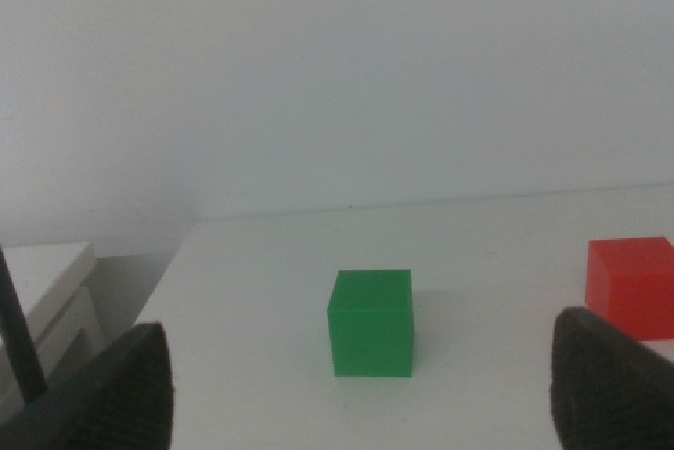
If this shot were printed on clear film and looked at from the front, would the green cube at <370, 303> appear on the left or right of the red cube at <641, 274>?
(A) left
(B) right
A
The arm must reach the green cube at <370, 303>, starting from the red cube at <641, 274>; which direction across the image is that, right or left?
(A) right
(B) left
B
